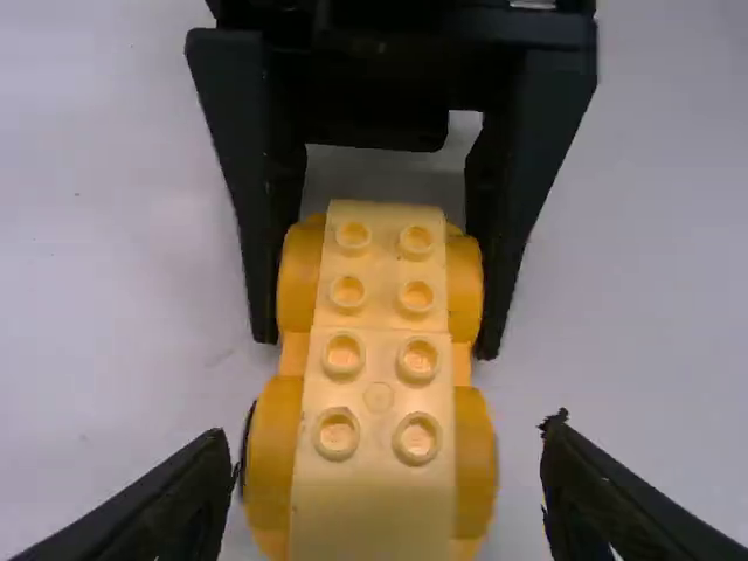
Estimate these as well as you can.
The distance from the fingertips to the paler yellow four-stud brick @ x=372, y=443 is 4 mm.
